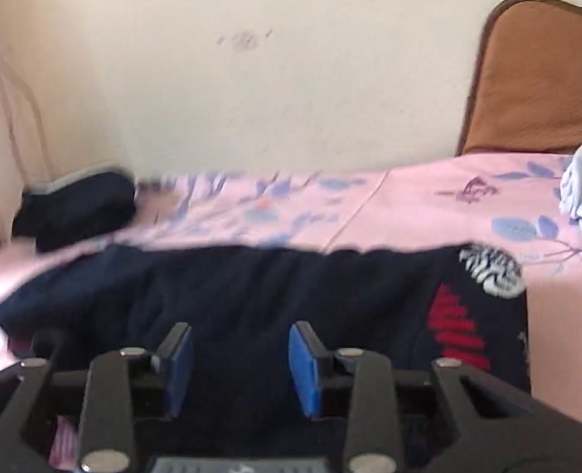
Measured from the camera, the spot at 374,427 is 2.7 inches away.
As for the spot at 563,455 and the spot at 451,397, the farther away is the spot at 451,397.
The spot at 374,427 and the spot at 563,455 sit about 1.3 inches from each other.
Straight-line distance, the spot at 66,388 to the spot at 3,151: 37.0 inches.
